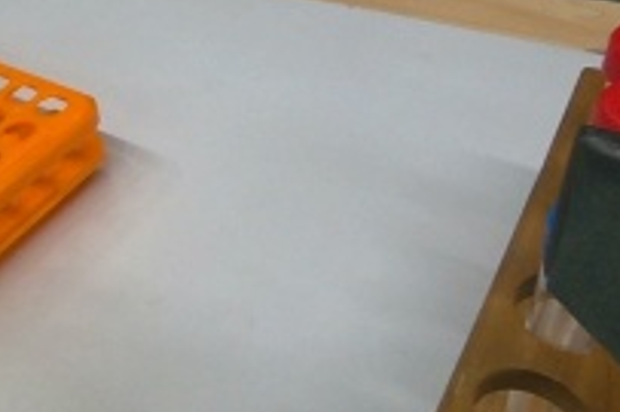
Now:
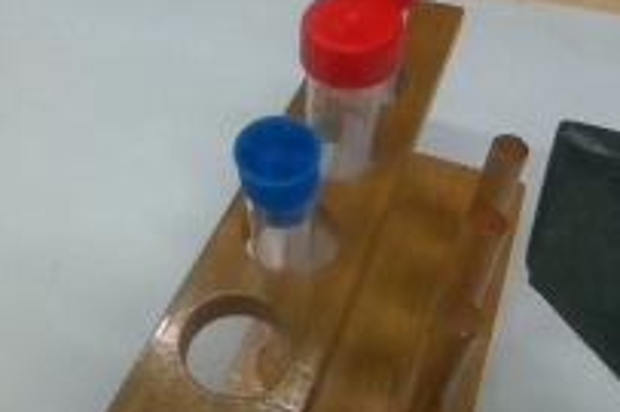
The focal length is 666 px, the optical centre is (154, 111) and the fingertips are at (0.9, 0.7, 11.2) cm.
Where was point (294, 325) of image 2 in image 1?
[594, 405]
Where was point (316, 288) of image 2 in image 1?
[608, 367]
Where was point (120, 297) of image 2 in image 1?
[318, 356]
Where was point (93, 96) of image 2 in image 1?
[272, 154]
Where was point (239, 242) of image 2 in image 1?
[513, 314]
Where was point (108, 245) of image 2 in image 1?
[302, 304]
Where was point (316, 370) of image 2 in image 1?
out of view
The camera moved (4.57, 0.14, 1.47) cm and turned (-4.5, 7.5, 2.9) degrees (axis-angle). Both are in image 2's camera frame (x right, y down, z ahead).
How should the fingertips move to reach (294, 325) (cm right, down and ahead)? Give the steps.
In image 1: (594, 405)
Lens distortion: small
Corrected for the turn = (594, 405) rotated by (4.5, -7.5, -2.9) degrees = (479, 308)
Shift in x = 479 - 294 = 185 px
Pixels from centre = 479 - 154 = 325 px
Depth = (focal length × move right - pixels from centre × move ahead) / shift = (666 × 4.57 - 325 × 1.47) / 185 = (3043.62 - 477.75) / 185 = 2565.87 / 185 = 13.9 cm
Right of the camera = (x - centre x) × depth / focal length = (294 - 154) × 13.9 / 666 = 2.9 cm
Down from the camera = (y - centre y) × depth / focal length = (325 - 111) × 13.9 / 666 = 4.5 cm
Offset = (right, down, depth) - fingertips = (2.9, 4.5, 13.9) - (0.9, 0.7, 11.2) = (2.0, 3.8, 2.7) cm
Is that point where the fingertips would close? no
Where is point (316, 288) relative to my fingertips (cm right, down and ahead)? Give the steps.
In image 1: (608, 367)
Lens distortion: small
Corrected for the turn = (608, 367) rotated by (4.5, -7.5, -2.9) degrees = (491, 273)
Shift in x = 491 - 316 = 175 px
Pixels from centre = 491 - 154 = 337 px
Depth = (focal length × move right - pixels from centre × move ahead) / shift = (666 × 4.57 - 337 × 1.47) / 175 = (3043.62 - 495.39) / 175 = 2548.23 / 175 = 14.6 cm
Right of the camera = (x - centre x) × depth / focal length = (316 - 154) × 14.6 / 666 = 3.6 cm
Down from the camera = (y - centre y) × depth / focal length = (288 - 111) × 14.6 / 666 = 3.9 cm
Offset = (right, down, depth) - fingertips = (3.6, 3.9, 14.6) - (0.9, 0.7, 11.2) = (2.7, 3.2, 3.4) cm
Is that point where the fingertips would close? no
